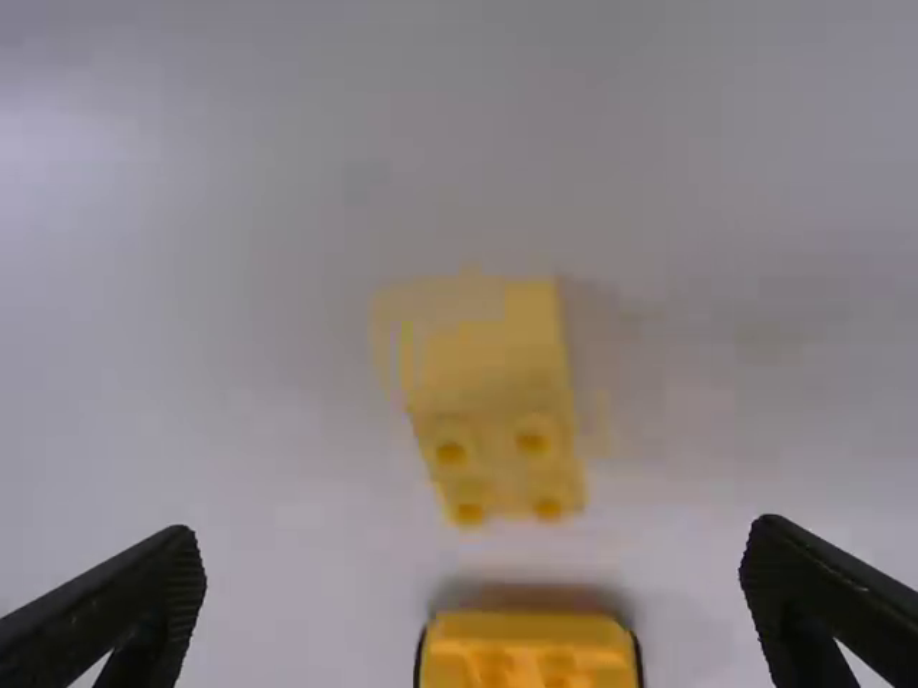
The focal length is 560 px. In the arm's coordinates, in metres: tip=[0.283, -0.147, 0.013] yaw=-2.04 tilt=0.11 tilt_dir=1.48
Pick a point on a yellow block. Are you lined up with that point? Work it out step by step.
Yellow block: at (494, 402)
Where the gripper would land: (484, 469)
Error right in the picture ≈ 0.001 m
Error up in the picture ≈ 0.016 m
Picture right, in the arm's axes = (cos(yaw), sin(yaw)) = (cos(-2.04), sin(-2.04)) = (-0.452, -0.892)
Picture up, in the arm's axes = (-sin(yaw), cos(yaw)) = (0.892, -0.452)
Move = error right * picture right + error up * picture up = 0.001 * (-0.452, -0.892) + 0.016 * (0.892, -0.452) = (0.014, -0.008) m
Goal = tip + move = (0.283, -0.147) + (0.014, -0.008) = (0.297, -0.155) m
Length of the move = sqrt(0.014^2 + (-0.008)^2) = 0.016 m
Lined up (within 0.02 m)? 0.016 < 0.02, so yes
